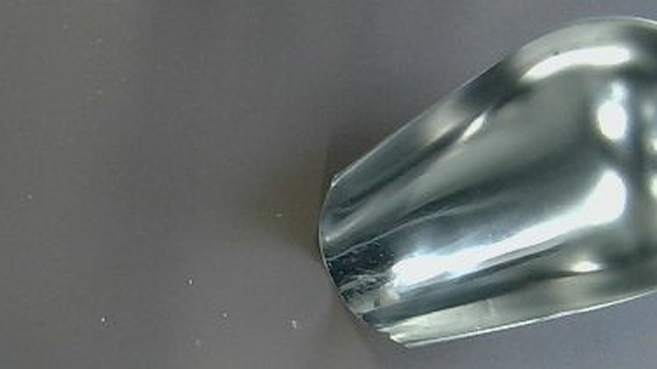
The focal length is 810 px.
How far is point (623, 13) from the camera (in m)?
0.32
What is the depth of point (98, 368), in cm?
31.5
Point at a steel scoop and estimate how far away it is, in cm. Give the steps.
Location: (535, 176)
Edge pixels: (498, 62), (618, 302)
Apparent span = √((618 − 498)² + (302 − 62)²) = 268 px
Physical span ≈ 9.7 cm
Depth = focal length × physical span / apparent span = 810 × 9.7 / 268 = 29.3 cm
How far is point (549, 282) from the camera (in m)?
0.29
